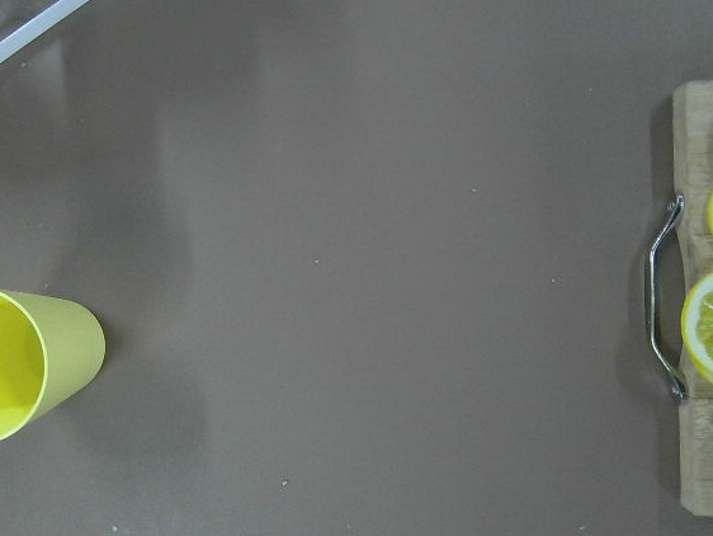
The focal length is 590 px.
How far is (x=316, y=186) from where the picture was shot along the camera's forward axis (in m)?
0.351

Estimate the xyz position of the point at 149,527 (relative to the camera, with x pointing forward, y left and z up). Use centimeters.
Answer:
(35.1, 12.5, -15.7)

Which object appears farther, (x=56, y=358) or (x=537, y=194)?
(x=537, y=194)

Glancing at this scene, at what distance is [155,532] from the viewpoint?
350mm

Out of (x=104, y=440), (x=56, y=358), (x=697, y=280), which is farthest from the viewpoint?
(x=104, y=440)

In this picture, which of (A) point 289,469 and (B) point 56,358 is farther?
(A) point 289,469

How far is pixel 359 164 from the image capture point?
35.1 centimetres

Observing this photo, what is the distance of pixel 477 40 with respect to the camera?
0.349m

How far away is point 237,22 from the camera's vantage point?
35.5cm

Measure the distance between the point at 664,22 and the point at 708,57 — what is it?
32mm

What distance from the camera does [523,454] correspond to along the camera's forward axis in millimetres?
343

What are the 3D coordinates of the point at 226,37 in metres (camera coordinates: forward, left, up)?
(0.356, 0.079, 0.139)

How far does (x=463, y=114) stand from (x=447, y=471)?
208 mm

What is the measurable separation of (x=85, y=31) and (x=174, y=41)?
57mm

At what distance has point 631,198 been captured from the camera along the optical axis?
0.343 meters

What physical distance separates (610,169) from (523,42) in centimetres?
8.9

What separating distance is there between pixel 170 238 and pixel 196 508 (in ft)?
0.535

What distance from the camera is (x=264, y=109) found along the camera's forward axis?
0.354 m

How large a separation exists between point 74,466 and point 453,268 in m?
0.259

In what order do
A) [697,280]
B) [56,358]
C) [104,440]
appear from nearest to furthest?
[56,358], [697,280], [104,440]

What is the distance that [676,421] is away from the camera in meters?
0.339

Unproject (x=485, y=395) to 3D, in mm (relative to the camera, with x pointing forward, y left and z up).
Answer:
(344, -75, -74)
